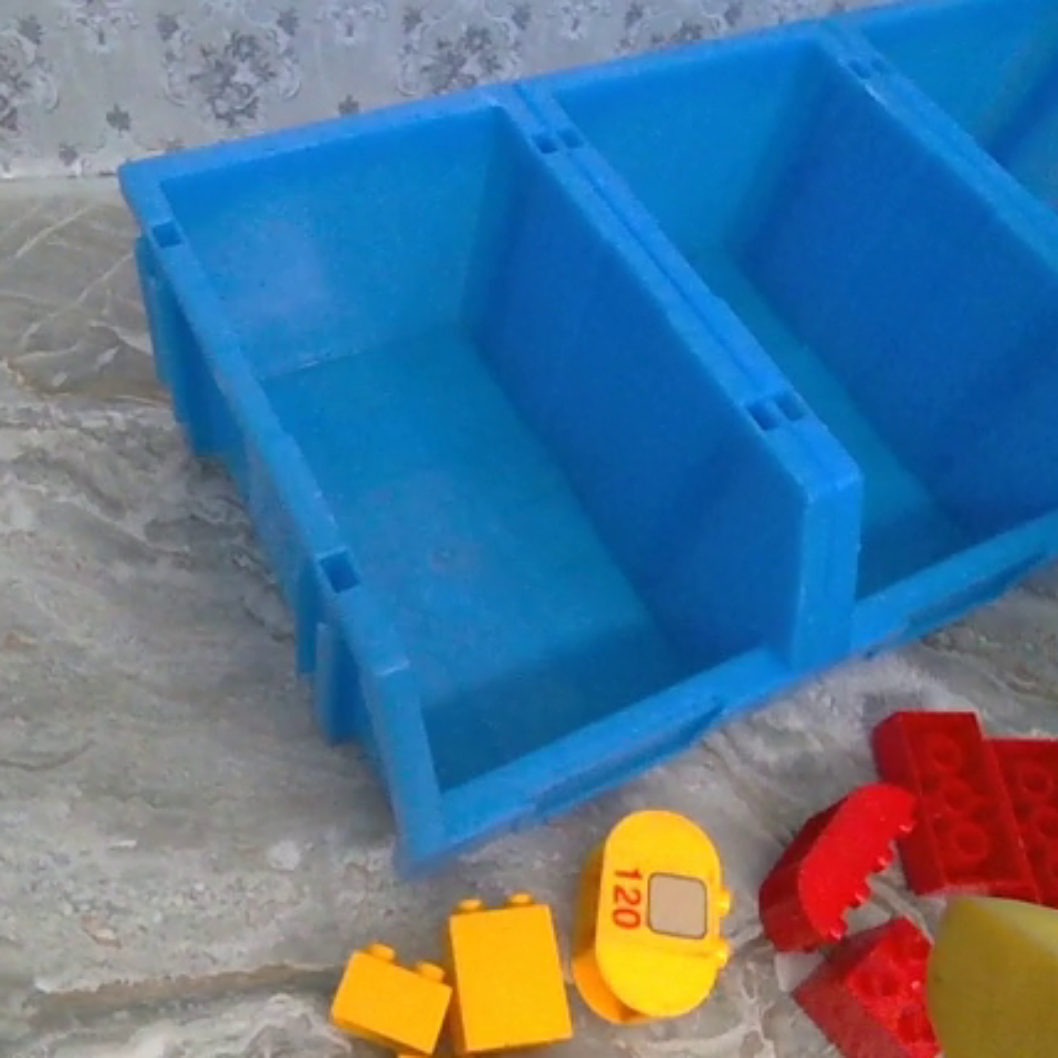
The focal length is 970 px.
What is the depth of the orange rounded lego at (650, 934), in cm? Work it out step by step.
Actual size ~ 6.3 cm
Endpoints: (647, 1018), (656, 811)
Apparent size = sqrt((656 - 647)**2 + (1018 - 811)**2) = 207 px
Depth = focal length * actual size / apparent size = 970 * 6.3 / 207 = 29.5 cm
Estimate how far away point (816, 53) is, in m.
0.402
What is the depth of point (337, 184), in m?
0.356
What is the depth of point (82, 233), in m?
0.459
